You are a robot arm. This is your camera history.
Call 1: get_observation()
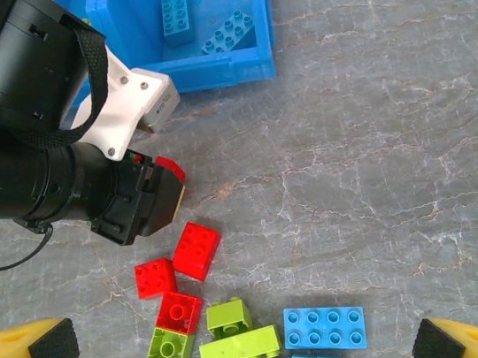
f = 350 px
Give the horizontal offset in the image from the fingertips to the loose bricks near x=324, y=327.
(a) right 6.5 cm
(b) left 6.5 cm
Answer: a
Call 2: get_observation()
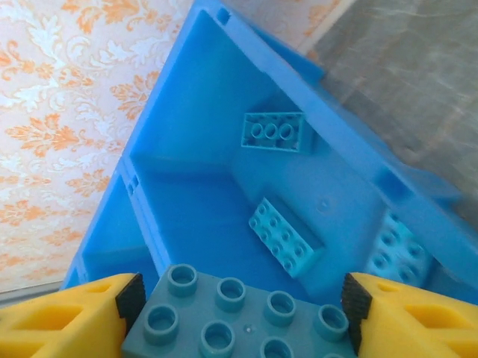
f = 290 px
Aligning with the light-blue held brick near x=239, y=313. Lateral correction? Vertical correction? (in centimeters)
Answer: left 0.1 cm, then down 0.1 cm
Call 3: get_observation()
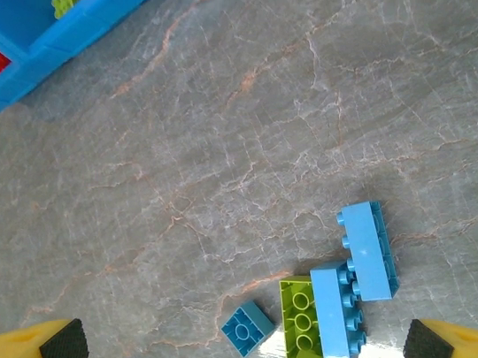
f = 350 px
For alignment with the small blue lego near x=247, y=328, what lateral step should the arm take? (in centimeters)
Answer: right 0.3 cm
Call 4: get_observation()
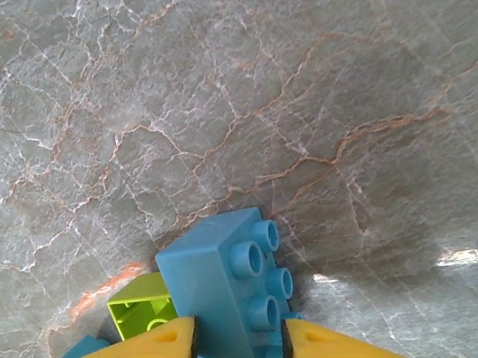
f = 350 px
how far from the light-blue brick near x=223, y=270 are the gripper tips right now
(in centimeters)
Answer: 2.3 cm
